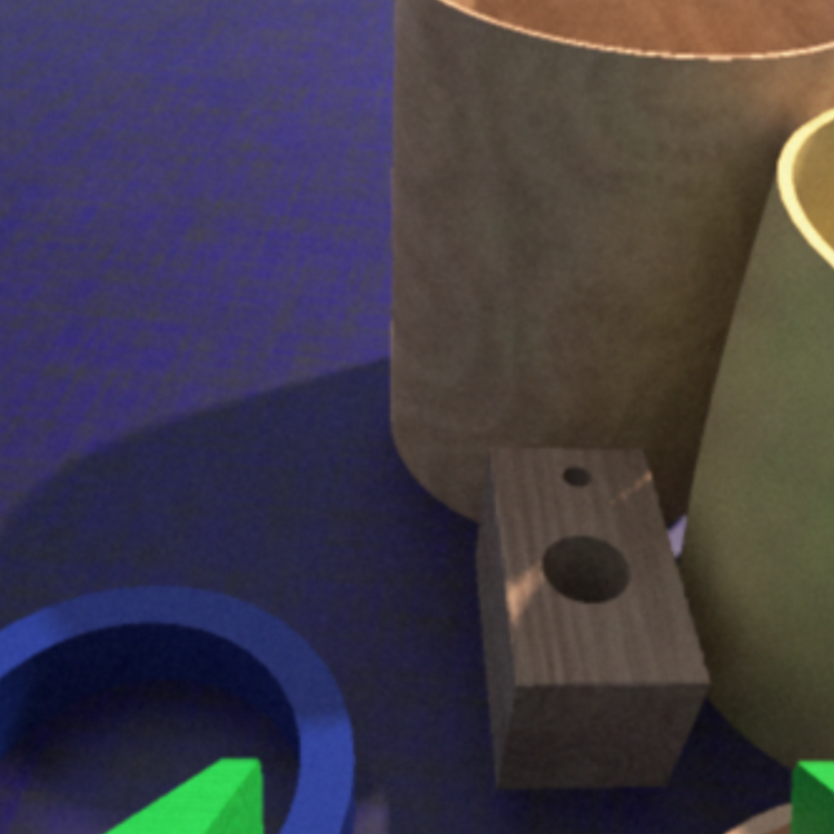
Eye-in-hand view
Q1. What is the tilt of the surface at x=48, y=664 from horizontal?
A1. 89°

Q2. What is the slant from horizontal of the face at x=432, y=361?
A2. 89°

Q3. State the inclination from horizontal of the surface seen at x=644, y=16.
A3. 90°

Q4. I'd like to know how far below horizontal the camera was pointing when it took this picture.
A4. 41°

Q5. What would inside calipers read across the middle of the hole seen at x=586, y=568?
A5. 2.1 cm

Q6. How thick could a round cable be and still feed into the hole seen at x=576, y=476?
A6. 0.7 cm

